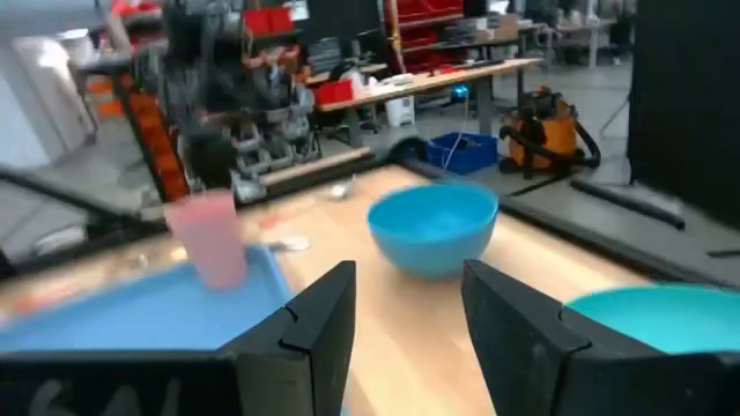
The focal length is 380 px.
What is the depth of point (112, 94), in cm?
222.7
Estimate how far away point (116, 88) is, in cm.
215.0
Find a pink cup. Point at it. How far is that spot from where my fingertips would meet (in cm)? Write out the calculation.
Where the fingertips would meet: pixel (407, 273), depth ≈ 10.9 cm
Pink cup: pixel (201, 215), depth ≈ 46.2 cm
Ahead = object depth − fingertip depth = 46.2 − 10.9 = 35.3 cm
Right of the fingertips ≈ -22.0 cm
Down from the fingertips ≈ -1.2 cm
Straight-line distance = √(ahead² + right² + down²) = √(35.3² + (-22.0)² + (-1.2)²) = 41.6 cm
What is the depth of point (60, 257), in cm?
61.9
